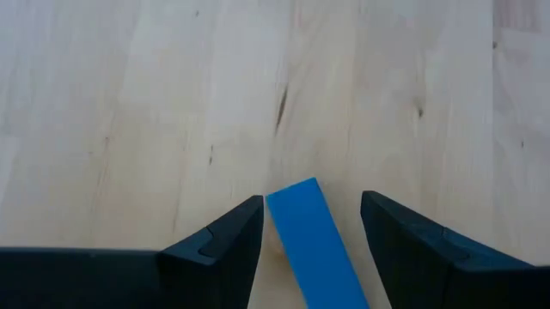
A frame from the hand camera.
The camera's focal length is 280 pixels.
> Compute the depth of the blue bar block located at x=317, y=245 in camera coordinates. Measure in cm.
14.8 centimetres
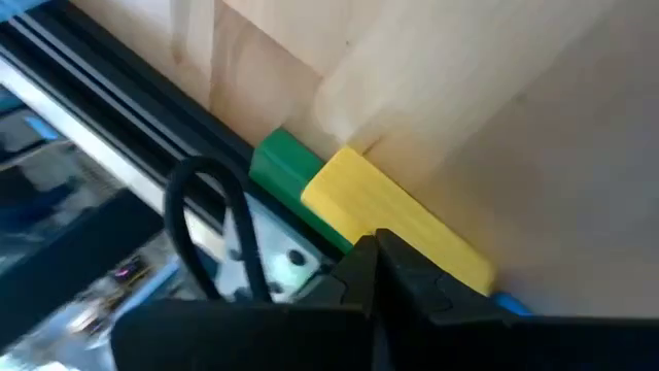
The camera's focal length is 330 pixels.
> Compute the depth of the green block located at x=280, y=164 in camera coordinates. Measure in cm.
13.4 centimetres
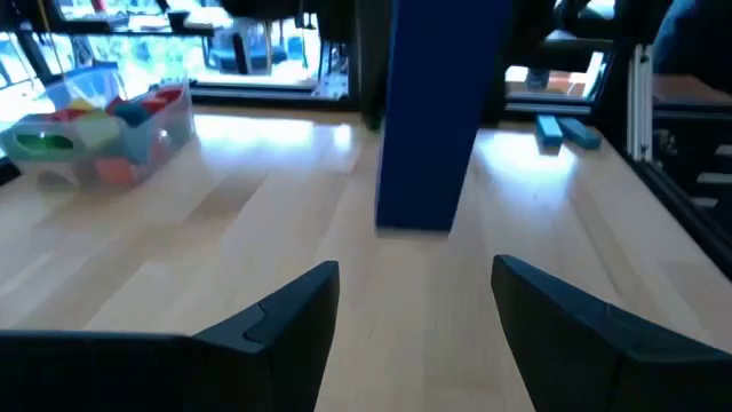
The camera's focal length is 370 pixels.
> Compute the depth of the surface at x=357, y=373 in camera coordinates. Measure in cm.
22.6 centimetres
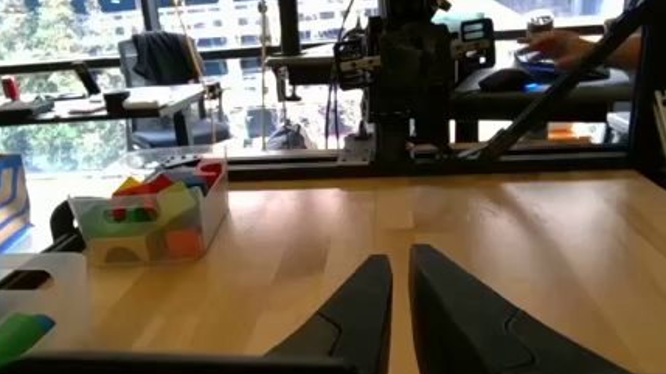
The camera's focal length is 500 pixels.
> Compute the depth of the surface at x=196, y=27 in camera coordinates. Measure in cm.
344.1 centimetres
